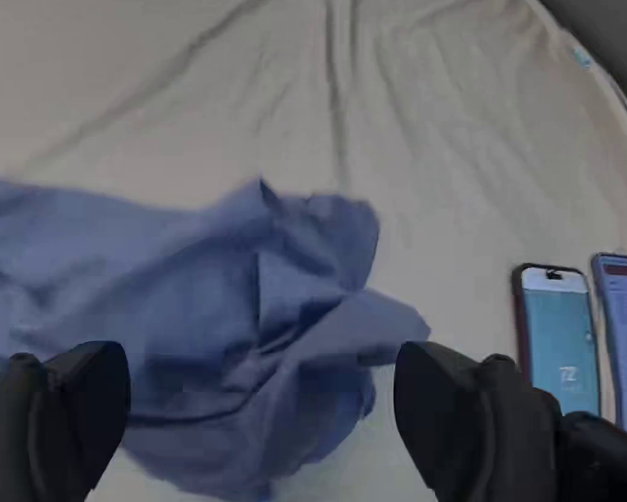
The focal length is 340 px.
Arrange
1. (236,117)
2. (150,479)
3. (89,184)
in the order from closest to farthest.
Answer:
(150,479) → (89,184) → (236,117)

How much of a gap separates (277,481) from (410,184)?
0.222 meters

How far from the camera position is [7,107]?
0.254 m

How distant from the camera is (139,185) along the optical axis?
233 millimetres

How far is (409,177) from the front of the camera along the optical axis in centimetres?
26.5

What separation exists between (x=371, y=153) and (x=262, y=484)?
0.799 feet

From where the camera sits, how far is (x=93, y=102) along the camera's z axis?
26.7 cm

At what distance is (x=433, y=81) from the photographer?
32.8 cm

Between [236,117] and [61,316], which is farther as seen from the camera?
[236,117]

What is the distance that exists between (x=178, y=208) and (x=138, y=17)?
335 mm

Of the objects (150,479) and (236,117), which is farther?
(236,117)

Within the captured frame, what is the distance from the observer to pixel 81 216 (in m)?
0.210

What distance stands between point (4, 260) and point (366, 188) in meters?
0.281

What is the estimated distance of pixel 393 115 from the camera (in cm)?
29.6

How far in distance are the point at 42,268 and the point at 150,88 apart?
0.662 feet

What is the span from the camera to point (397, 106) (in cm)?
30.2

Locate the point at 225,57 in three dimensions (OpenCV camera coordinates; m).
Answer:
(-0.088, -0.201, 0.311)

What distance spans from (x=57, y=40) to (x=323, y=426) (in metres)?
0.537

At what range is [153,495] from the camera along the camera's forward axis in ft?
0.491

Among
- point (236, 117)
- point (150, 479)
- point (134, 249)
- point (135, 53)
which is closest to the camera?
point (150, 479)

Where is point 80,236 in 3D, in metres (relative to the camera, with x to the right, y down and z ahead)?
(-0.161, -0.005, 0.203)

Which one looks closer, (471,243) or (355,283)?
(355,283)

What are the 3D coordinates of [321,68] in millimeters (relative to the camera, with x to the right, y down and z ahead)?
(13, -184, 317)
